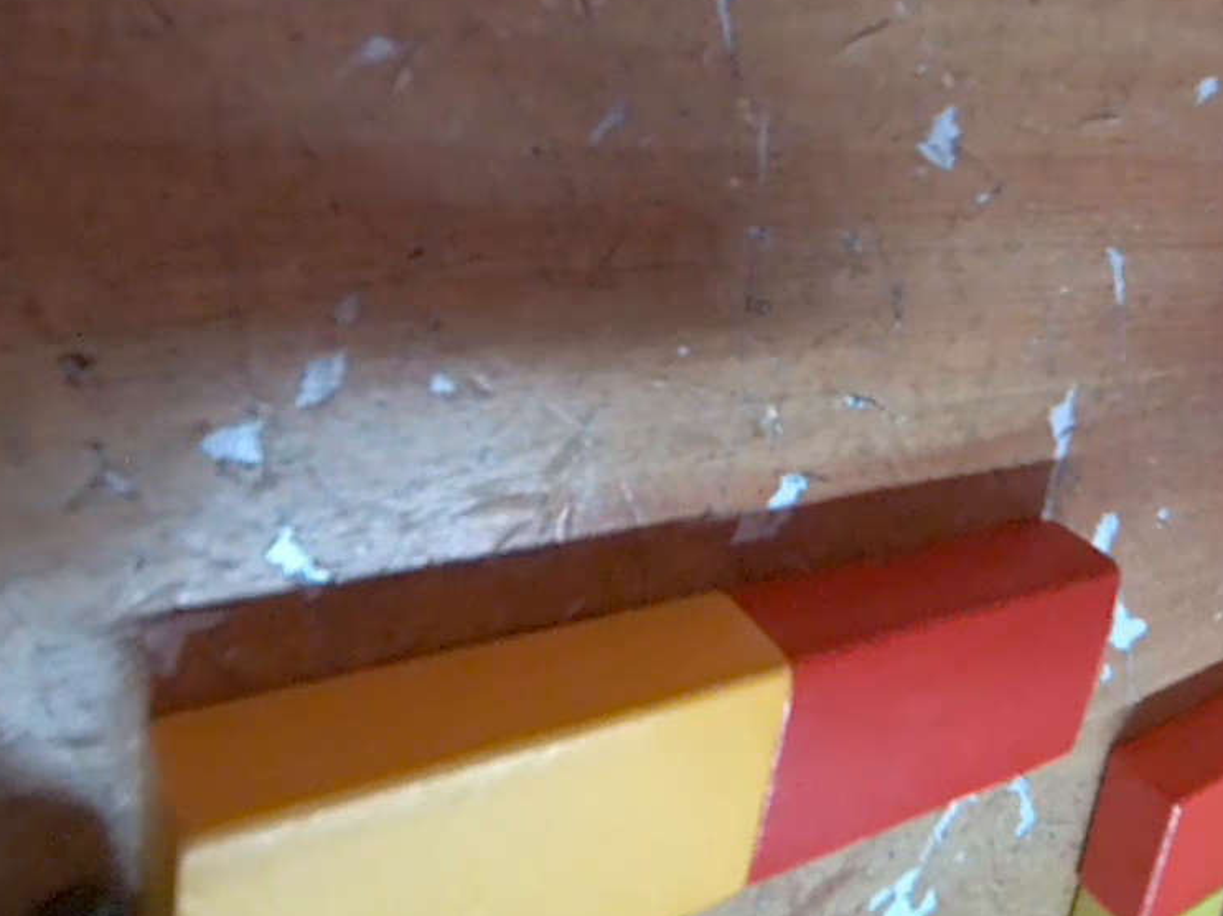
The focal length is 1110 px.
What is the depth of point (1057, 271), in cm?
14.4
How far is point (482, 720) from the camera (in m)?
0.100
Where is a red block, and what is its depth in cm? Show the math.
Pixel: (941, 649)
Edges: (895, 557), (952, 801)
Apparent span = sqrt((952 - 895)^2 + (801 - 557)^2) = 251 px
Real span: about 3.1 cm
Distance from the camera = focal length * real span / apparent span = 1110 * 3.1 / 251 = 13.7 cm
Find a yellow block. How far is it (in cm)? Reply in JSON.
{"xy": [426, 827], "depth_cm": 9.5}
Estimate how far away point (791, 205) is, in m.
0.116
